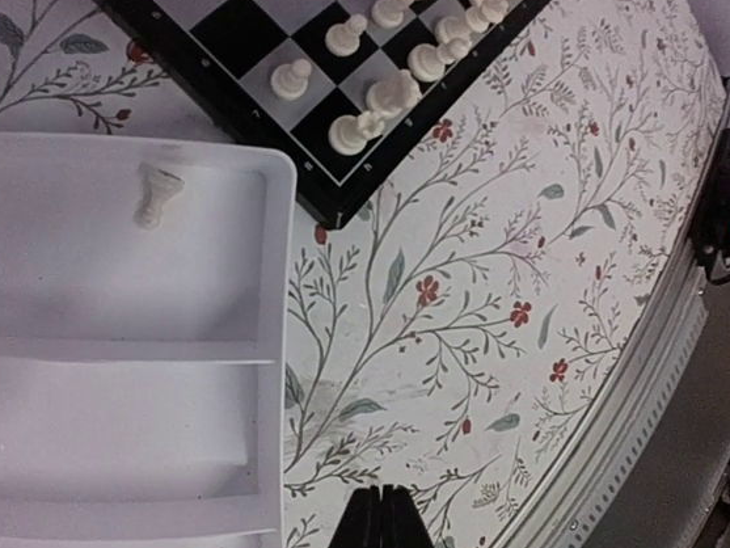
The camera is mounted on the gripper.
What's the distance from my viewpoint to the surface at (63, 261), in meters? 0.16 meters
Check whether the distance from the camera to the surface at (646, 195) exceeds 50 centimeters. No
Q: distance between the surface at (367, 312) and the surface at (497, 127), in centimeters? 13 centimeters
